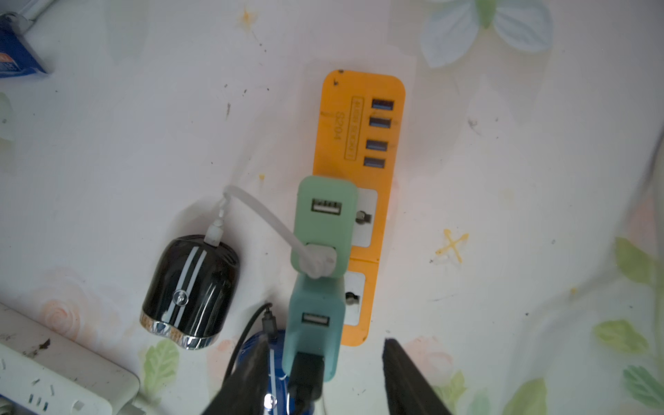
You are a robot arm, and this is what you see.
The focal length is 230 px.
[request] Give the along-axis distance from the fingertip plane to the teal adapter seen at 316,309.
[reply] The approach depth from the fingertips to the teal adapter seen at 316,309 is about 1.5 centimeters.
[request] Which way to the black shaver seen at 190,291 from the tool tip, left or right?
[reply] In the photo, the black shaver seen at 190,291 is found to the left of the gripper.
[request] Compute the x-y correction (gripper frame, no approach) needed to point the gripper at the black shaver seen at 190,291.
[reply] To center the black shaver seen at 190,291 on the tool axis, the gripper moves 9.6 centimeters to the left and 2.8 centimeters down.
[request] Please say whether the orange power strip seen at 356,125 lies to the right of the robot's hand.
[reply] Yes
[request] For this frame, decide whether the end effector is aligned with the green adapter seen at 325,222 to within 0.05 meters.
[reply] Yes
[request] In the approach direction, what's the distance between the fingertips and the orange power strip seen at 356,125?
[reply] Along where the gripper points, the separation between its tips and the orange power strip seen at 356,125 is 8.9 centimeters.
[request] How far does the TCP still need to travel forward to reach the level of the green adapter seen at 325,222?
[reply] The fingertips would draw even with the green adapter seen at 325,222 after a forward move of 4.2 centimeters.
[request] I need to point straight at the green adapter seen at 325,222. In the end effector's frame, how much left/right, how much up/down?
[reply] The sideways and vertical offset from the gripper's axis to the green adapter seen at 325,222 is 0.1 centimeters to the left and 3.2 centimeters up.
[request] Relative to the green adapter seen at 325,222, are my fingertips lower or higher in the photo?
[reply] The fingertips are lower in the photo.
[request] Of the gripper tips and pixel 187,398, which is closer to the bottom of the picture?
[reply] Pixel 187,398 is closer to the bottom edge than the gripper tips.
